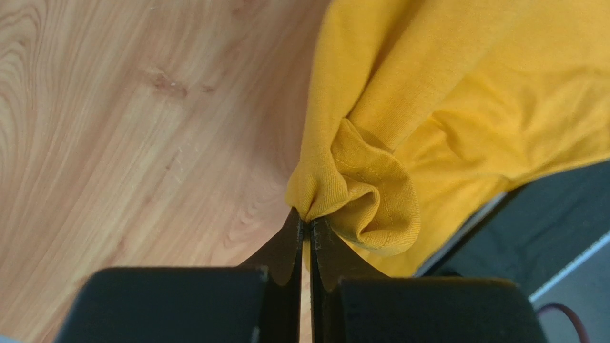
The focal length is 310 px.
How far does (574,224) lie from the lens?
1.034 feet

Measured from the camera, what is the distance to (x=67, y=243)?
28.1 centimetres

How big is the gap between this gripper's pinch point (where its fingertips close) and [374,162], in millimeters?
52

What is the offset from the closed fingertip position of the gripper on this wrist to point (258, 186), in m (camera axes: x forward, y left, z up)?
(0.126, 0.044, 0.009)

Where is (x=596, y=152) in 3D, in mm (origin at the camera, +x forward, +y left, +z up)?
(282, -265, 21)

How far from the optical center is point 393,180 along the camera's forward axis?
6.80 inches

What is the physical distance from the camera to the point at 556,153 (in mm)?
280

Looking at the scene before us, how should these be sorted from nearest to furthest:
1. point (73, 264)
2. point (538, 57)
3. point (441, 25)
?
1. point (441, 25)
2. point (538, 57)
3. point (73, 264)

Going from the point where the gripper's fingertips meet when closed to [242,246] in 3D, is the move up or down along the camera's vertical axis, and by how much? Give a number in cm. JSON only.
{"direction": "down", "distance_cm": 5.0}

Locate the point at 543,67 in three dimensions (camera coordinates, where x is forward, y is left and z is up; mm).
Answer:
(251, -192, 88)

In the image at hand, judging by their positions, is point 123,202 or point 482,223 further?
point 482,223

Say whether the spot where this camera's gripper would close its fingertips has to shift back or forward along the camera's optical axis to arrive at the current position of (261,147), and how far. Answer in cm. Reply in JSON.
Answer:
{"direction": "forward", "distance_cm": 11.2}

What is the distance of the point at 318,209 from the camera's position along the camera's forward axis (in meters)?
0.13

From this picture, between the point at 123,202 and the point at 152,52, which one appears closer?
the point at 152,52

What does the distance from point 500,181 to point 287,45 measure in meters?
0.23

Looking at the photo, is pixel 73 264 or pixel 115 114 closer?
pixel 115 114

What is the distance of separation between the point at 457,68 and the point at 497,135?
9.2 cm

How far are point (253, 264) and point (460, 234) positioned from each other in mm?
291

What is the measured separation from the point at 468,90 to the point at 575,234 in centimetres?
21.1

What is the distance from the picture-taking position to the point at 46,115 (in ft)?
0.78

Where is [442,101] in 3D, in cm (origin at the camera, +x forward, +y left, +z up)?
(24.9, -10.8, 5.9)

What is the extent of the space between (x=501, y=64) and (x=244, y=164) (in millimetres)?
226

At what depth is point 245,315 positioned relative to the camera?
0.03 meters

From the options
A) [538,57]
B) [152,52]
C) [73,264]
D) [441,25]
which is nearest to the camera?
[441,25]

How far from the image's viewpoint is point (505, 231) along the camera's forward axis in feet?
1.03

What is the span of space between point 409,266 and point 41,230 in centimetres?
34.9

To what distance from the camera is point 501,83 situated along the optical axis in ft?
0.83
